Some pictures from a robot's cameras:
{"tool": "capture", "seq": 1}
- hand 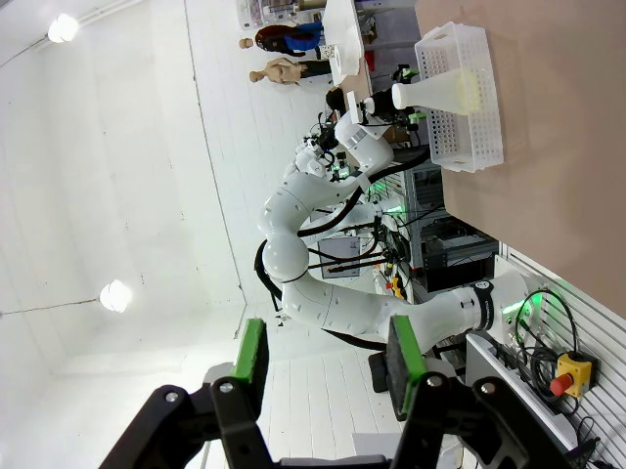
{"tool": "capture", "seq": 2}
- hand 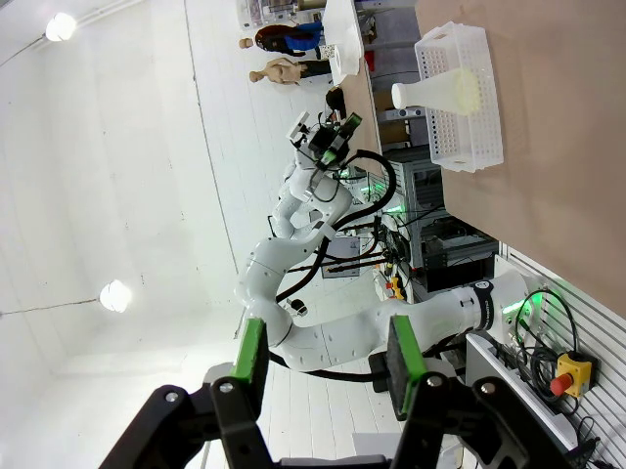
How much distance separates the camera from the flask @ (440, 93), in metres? 0.7 m
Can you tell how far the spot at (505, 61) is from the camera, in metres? 0.5 m
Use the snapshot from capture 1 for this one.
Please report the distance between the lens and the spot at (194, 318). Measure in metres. 4.9 m
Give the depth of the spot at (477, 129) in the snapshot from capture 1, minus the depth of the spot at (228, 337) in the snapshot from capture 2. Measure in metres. -3.9 m
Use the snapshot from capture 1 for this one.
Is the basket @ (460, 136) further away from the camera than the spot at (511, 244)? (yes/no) yes
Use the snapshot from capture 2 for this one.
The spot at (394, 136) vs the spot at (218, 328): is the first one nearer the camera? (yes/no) yes
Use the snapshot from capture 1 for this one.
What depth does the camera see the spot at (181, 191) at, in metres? 4.3 m
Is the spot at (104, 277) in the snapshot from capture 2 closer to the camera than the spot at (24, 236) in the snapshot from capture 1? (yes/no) no
